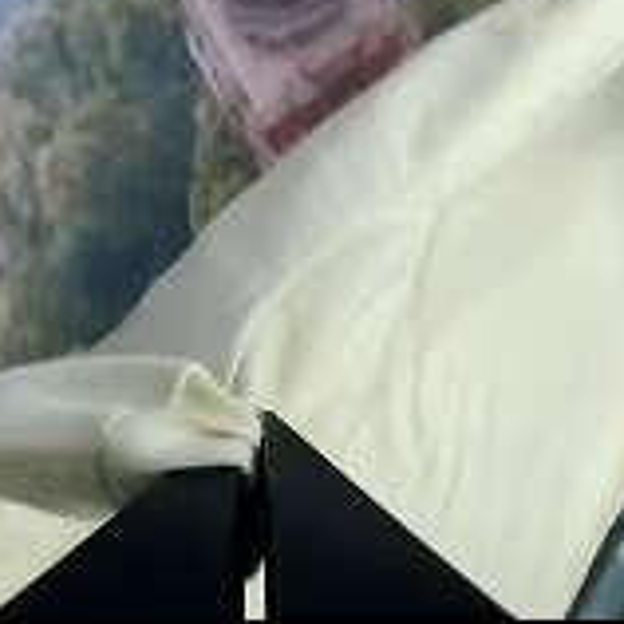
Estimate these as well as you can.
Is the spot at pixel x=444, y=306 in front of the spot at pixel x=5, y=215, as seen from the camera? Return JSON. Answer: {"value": false}
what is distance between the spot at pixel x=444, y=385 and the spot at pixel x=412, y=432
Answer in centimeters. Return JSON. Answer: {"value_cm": 3.6}
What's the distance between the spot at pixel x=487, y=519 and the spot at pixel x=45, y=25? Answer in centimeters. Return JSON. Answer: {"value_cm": 36.2}
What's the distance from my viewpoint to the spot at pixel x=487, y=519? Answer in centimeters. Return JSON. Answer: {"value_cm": 54.1}
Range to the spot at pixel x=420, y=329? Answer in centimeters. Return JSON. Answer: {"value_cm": 48.8}
